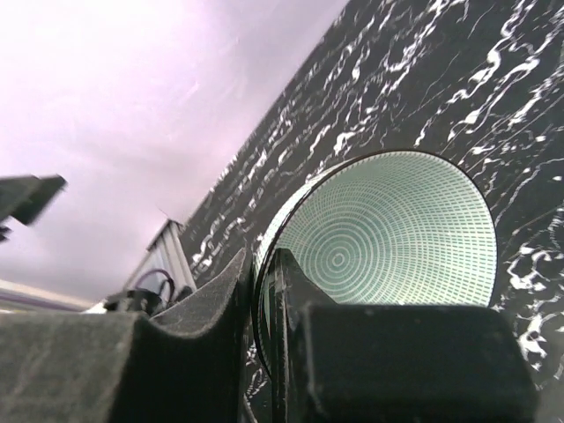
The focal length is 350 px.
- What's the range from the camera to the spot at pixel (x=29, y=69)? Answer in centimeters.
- 57.0 cm
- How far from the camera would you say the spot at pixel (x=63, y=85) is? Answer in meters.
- 0.600 m
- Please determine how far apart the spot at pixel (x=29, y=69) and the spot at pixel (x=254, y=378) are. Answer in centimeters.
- 60.9 cm
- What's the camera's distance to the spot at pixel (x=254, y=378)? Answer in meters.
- 0.453 m
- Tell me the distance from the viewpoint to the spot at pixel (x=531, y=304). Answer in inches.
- 11.2 in
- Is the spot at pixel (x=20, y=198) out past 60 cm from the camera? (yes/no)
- no
